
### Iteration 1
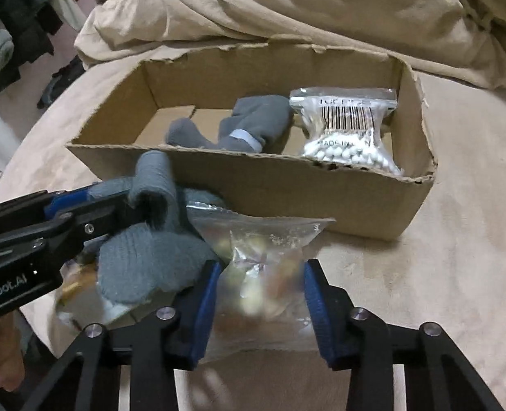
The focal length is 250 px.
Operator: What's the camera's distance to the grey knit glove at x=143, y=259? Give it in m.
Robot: 0.102

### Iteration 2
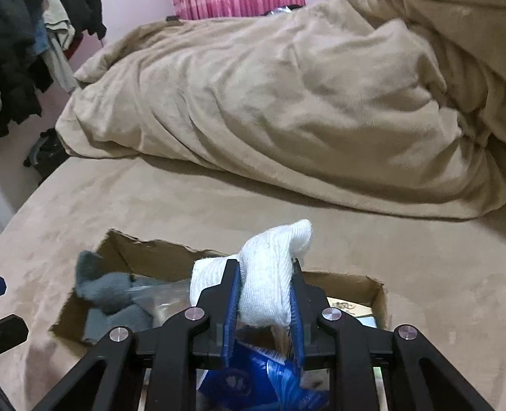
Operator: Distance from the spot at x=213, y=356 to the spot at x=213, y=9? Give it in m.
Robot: 2.834
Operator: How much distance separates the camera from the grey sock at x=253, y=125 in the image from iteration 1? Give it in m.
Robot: 0.171
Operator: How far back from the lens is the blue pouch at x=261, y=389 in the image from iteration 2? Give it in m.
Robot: 0.119
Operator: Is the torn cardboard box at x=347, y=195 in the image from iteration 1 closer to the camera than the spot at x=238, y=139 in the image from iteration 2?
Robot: Yes.
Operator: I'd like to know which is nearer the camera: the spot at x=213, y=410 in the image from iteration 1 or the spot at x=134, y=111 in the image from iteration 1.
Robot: spot at x=213, y=410 in the image from iteration 1
